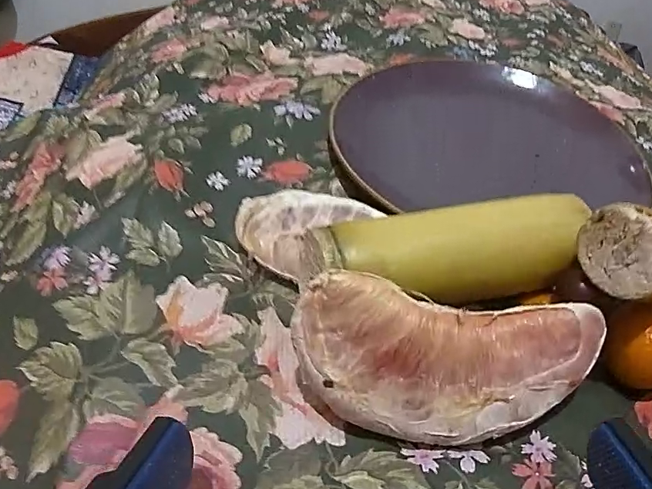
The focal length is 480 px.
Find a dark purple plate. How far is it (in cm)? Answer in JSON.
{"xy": [421, 136], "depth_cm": 27.0}
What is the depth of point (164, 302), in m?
0.167
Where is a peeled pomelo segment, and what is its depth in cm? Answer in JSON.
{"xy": [421, 372], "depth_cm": 14.1}
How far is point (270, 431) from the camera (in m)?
0.142
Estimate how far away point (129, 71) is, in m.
0.414
